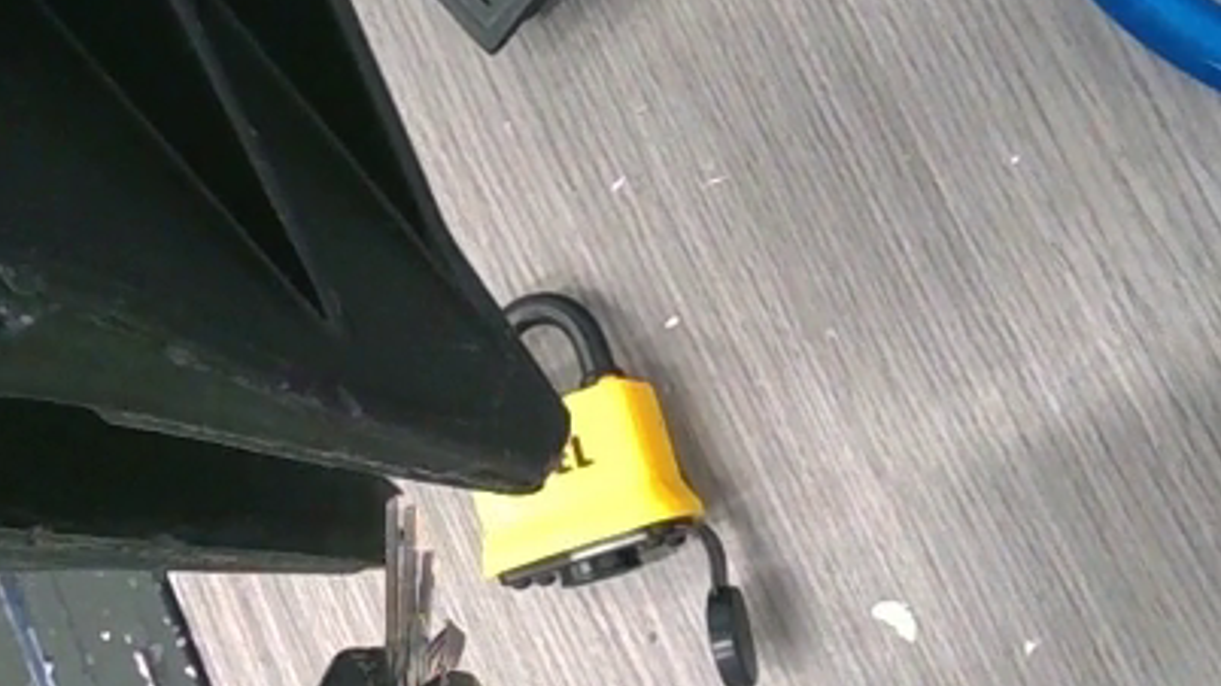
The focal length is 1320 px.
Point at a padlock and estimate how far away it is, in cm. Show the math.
Pixel: (615, 511)
Edges: (483, 563), (681, 477)
Size in the image = √((681 − 483)² + (563 − 477)²) = 216 px
Physical size ≈ 4.9 cm
Depth = focal length × physical size / size in the image = 1320 × 4.9 / 216 = 29.9 cm
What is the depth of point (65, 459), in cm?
14.6
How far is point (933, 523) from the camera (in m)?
0.279
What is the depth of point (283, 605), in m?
0.372
